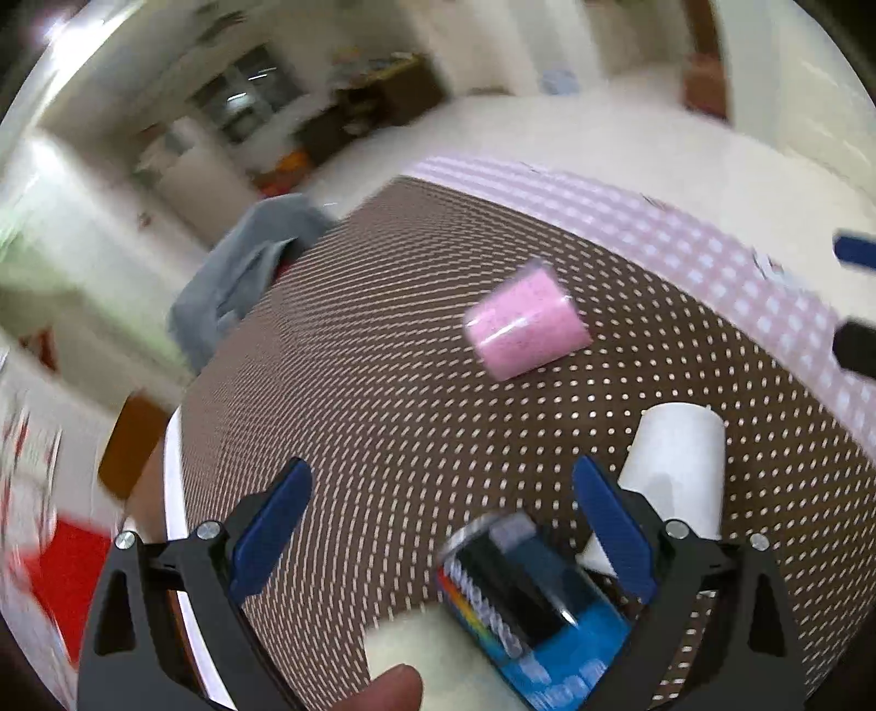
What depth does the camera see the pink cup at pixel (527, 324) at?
approximately 7 inches
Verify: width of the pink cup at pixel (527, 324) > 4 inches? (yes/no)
no
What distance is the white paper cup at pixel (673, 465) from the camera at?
approximately 5 inches
